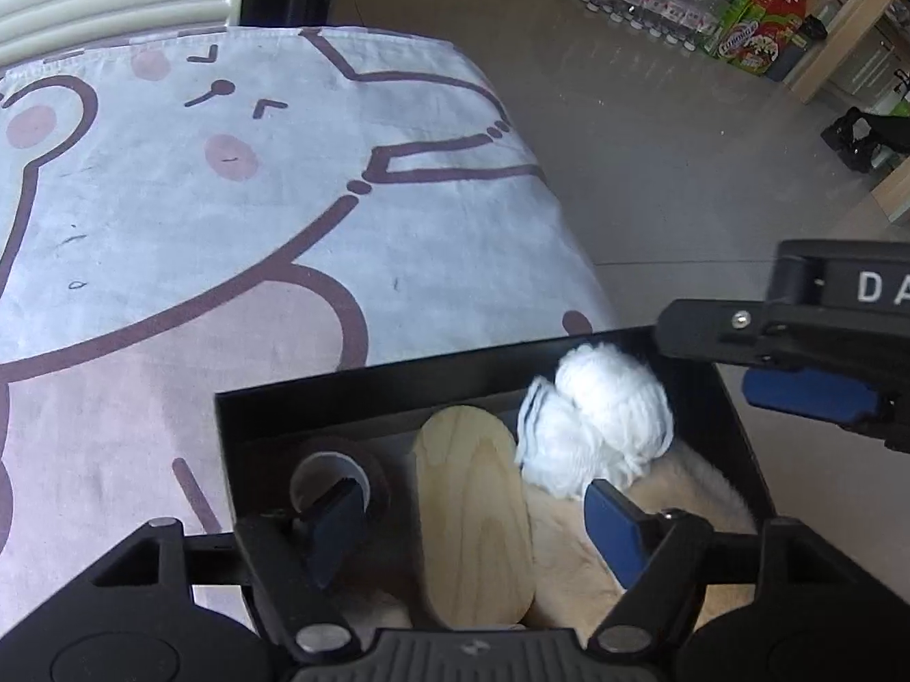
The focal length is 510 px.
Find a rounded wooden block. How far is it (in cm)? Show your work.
Position in the image: (473, 515)
Edges: (420, 520), (527, 512)
Size in the image = √((527 − 420)² + (520 − 512)²) = 107 px
Actual size ≈ 4.2 cm
Distance from the camera = focal length × actual size / size in the image = 510 × 4.2 / 107 = 20.0 cm
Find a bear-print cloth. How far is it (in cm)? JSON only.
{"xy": [161, 225], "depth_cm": 22.8}
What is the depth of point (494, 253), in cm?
28.5
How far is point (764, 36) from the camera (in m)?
1.083
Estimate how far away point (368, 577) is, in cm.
17.7
